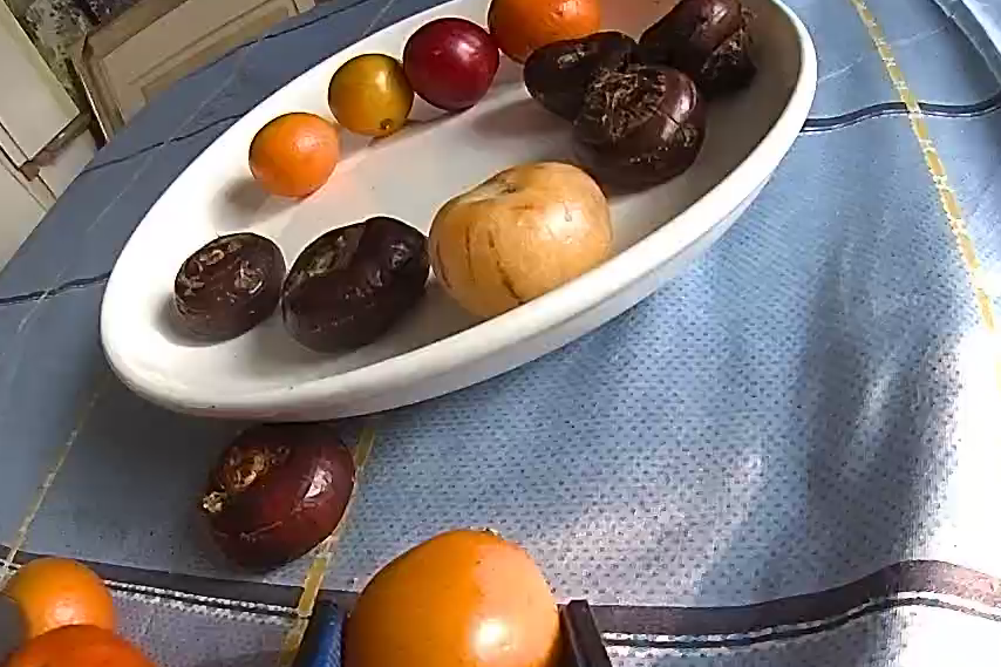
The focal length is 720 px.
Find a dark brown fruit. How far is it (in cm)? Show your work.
Position in the image: (281, 494)
Opposite edges: (217, 544), (339, 440)
Span in the image = √((339 − 217)² + (544 − 440)²) = 160 px
True span ≈ 3.9 cm
Depth = focal length × true span / span in the image = 720 × 3.9 / 160 = 17.6 cm
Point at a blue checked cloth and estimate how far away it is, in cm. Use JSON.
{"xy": [979, 368], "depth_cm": 12.2}
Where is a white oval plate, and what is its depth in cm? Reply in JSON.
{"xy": [756, 157], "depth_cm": 13.6}
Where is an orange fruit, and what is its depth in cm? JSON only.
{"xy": [454, 640], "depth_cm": 10.3}
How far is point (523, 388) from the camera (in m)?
0.177
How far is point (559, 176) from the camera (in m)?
0.155
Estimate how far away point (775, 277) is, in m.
0.165
